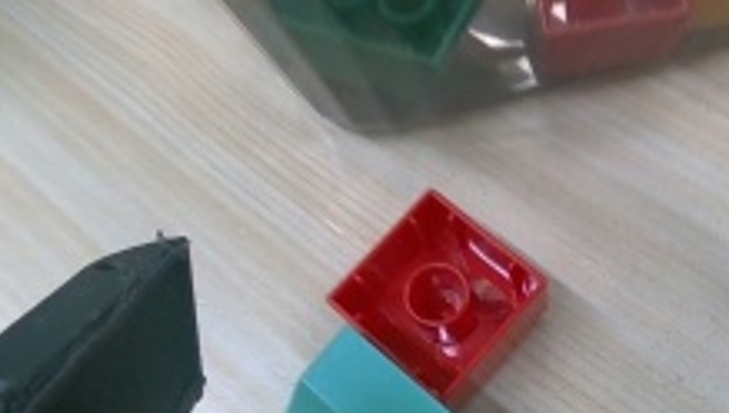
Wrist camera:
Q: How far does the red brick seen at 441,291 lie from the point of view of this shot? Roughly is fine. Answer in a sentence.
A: Measured from the camera, the red brick seen at 441,291 is 148 mm away.
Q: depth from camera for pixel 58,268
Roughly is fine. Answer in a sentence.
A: The photo places pixel 58,268 at a depth of 193 mm.
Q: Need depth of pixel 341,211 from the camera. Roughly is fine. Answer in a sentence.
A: Measured from the camera, pixel 341,211 is 179 mm away.
